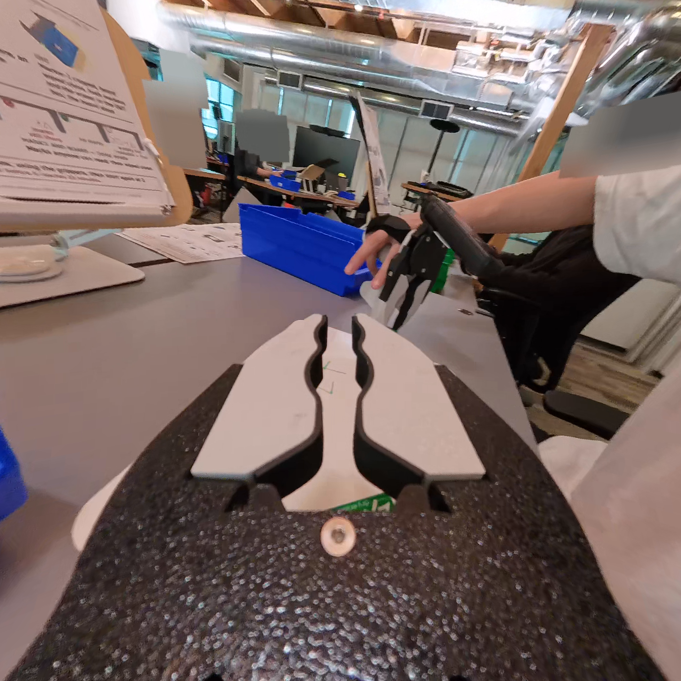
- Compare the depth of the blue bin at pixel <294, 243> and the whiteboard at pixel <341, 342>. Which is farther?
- the blue bin
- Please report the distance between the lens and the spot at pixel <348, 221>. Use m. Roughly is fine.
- 4.5 meters
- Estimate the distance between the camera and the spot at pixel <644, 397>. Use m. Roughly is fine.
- 2.5 meters
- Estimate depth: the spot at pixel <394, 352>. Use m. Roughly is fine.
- 0.1 meters
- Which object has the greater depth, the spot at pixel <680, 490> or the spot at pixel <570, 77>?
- the spot at pixel <570, 77>
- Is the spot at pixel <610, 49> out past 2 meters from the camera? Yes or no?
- yes
